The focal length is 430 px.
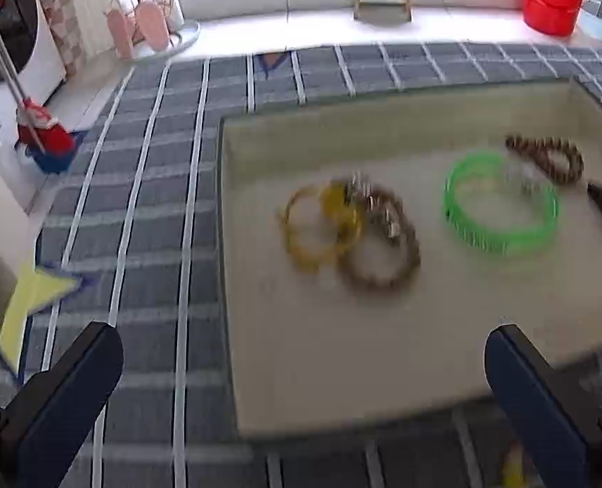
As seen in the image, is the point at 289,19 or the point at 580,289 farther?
the point at 289,19

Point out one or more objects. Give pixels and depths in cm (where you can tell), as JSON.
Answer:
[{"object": "checked cloth", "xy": [156, 213], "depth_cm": 27.5}, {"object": "brown beaded bracelet", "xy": [382, 240]}, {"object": "green bangle", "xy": [501, 206]}, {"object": "tray", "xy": [409, 373], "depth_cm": 19.4}, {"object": "dark coiled bracelet", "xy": [547, 157]}]

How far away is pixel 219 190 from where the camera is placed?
9.37 inches

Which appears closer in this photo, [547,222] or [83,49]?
[547,222]

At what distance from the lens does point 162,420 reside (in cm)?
18.9

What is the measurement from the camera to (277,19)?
1.721 m

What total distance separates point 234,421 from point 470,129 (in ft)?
0.832

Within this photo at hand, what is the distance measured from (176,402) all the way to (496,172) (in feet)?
0.771

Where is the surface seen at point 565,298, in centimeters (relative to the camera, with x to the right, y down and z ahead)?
(14.4, 3.3, 20.6)

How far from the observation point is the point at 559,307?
0.666 ft

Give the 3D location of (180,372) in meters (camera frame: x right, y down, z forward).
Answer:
(-0.060, 0.065, 0.205)

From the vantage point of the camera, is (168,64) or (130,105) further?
(168,64)

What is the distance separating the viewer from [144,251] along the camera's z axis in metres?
0.255

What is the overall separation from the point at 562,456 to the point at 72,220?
30.3cm

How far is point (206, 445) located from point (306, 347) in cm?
6.8

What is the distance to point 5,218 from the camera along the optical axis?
2.952 ft

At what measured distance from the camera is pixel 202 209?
27.3 centimetres

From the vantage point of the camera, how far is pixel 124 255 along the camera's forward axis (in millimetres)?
254
